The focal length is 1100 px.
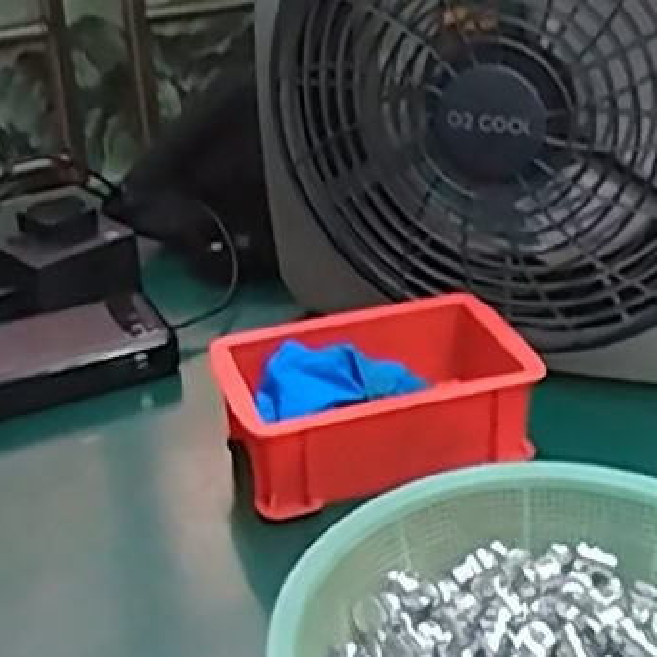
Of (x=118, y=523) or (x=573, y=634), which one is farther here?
(x=118, y=523)

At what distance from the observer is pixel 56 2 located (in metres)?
1.72

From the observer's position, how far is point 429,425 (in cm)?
52.4

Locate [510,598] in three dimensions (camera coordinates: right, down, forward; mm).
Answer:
(69, 103, 424)

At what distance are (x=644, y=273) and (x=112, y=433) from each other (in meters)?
0.32

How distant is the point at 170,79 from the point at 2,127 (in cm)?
30.1

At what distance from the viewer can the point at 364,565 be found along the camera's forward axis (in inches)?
16.66

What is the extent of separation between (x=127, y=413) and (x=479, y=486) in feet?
0.89

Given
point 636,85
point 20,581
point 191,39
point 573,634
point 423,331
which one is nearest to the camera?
point 573,634

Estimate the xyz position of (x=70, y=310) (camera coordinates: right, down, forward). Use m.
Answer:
(-0.158, -0.011, 0.680)

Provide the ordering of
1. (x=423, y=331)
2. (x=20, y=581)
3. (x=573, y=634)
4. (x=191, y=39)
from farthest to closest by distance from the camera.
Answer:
(x=191, y=39)
(x=20, y=581)
(x=423, y=331)
(x=573, y=634)

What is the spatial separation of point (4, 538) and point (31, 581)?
0.05 m

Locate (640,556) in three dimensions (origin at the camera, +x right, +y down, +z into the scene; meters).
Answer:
(0.123, 0.089, 0.435)

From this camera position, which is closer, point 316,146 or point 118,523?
point 316,146

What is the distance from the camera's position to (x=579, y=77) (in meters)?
0.54

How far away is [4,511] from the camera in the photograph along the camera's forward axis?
64.6 centimetres

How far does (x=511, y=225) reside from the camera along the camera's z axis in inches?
23.30

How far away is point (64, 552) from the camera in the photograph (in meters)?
0.69

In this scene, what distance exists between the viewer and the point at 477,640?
418 mm

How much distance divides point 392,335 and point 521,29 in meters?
0.17

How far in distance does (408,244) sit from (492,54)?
0.401ft

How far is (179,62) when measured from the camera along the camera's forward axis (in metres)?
1.93

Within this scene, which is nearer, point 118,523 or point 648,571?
point 648,571
